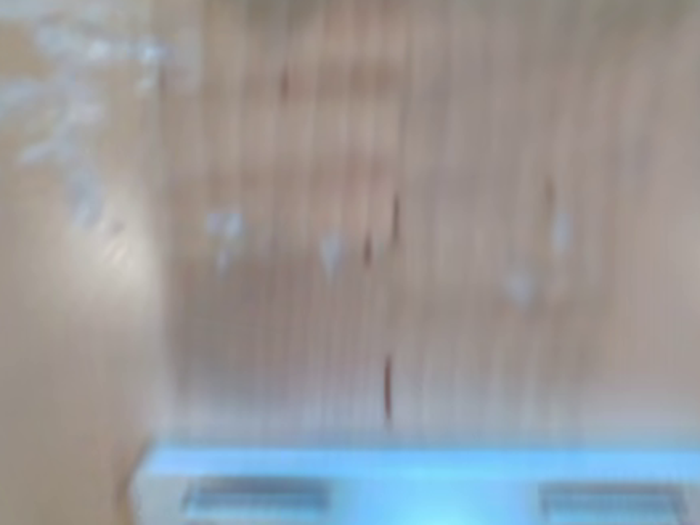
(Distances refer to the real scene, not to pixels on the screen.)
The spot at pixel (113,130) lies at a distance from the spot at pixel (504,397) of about 86 mm.
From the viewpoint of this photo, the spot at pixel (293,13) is 150 mm away.
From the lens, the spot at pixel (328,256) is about 173 mm away.
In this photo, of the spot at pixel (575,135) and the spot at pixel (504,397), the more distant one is the spot at pixel (504,397).
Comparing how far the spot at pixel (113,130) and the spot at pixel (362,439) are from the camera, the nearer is the spot at pixel (113,130).
